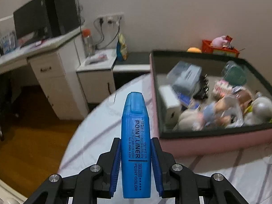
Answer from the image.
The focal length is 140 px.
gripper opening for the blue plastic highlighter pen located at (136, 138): 2.4 centimeters
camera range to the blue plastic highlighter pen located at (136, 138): 10.8 centimeters
